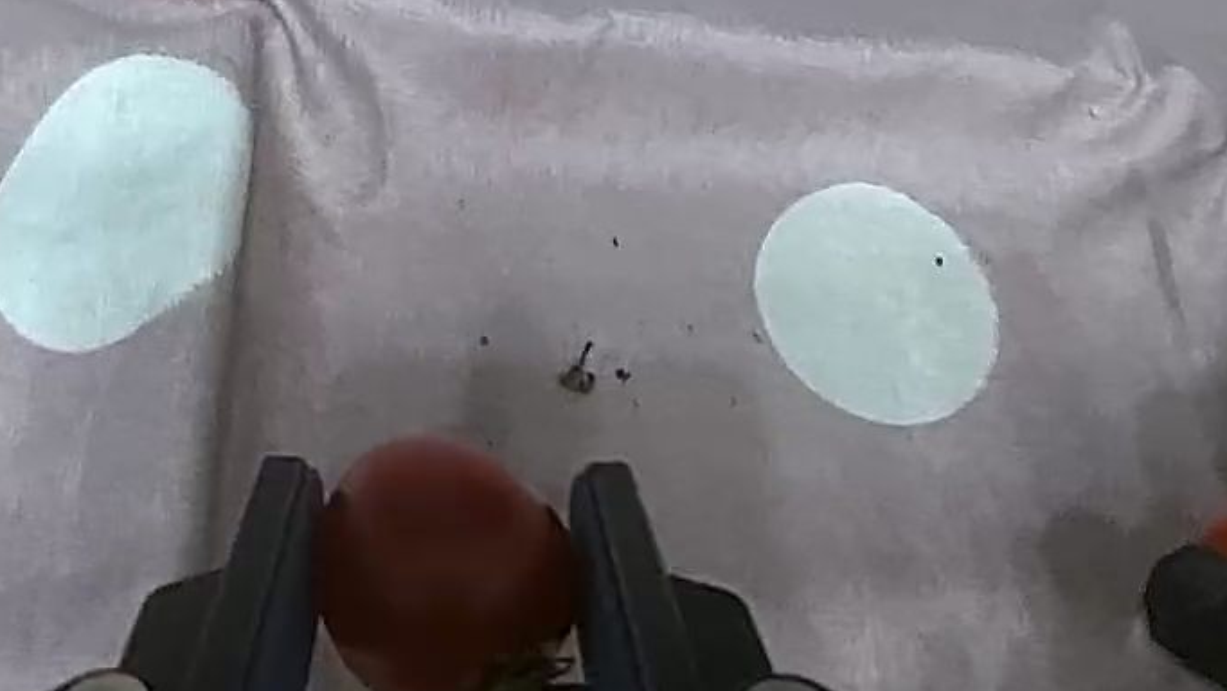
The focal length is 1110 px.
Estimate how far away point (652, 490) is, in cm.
22.0
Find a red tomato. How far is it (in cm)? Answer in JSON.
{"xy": [450, 567], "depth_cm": 10.7}
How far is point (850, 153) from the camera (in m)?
0.280
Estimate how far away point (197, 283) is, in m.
0.205
